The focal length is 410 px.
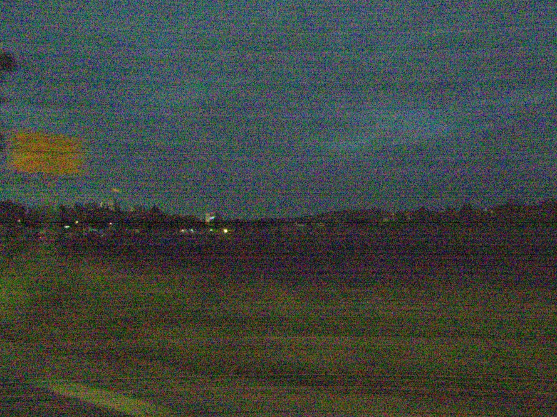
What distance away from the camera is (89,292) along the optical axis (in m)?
5.58

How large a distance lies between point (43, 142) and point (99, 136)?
0.79m

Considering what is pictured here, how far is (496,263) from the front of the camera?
19.4 metres

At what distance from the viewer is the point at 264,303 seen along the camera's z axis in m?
12.4

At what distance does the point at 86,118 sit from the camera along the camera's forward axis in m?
6.95

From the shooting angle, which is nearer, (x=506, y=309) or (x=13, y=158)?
(x=13, y=158)

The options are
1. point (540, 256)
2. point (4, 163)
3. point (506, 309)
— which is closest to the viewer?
point (4, 163)

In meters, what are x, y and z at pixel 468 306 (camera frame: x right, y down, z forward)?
(4.72, 2.35, 9.67)

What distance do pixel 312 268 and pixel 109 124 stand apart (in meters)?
16.2

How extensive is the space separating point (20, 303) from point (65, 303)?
2.30 ft

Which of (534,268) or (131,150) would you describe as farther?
(534,268)

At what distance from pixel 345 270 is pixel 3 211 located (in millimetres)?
80063

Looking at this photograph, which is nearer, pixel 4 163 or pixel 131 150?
pixel 4 163

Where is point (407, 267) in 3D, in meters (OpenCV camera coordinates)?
(6.40, 2.82, 19.65)

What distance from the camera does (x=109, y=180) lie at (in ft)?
23.7

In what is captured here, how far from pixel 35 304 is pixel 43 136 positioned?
260 centimetres

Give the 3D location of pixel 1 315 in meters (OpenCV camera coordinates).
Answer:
(-3.87, 1.46, 6.06)

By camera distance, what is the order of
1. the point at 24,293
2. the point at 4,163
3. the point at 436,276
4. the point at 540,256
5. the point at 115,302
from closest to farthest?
the point at 115,302
the point at 24,293
the point at 4,163
the point at 436,276
the point at 540,256

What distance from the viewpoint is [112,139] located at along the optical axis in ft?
23.4

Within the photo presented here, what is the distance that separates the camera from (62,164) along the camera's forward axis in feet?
22.6

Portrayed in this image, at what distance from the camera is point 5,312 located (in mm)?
6079

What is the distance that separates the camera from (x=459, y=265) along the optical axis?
19599mm

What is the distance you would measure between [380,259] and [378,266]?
4.16 metres
